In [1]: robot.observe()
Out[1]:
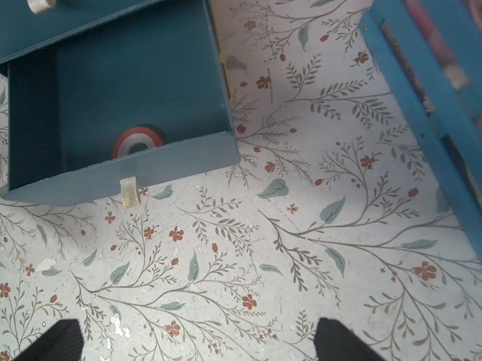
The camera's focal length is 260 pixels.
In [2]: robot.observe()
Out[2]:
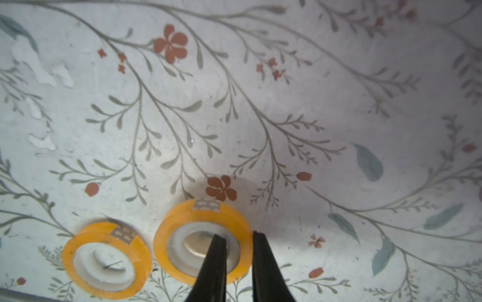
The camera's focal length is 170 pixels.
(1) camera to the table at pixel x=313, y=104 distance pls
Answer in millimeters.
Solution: 87 mm
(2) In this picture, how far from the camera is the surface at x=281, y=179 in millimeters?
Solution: 99 mm
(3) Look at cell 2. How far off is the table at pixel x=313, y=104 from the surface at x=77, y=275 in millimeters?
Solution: 180 mm
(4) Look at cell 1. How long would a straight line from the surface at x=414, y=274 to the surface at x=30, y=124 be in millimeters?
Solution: 386 mm
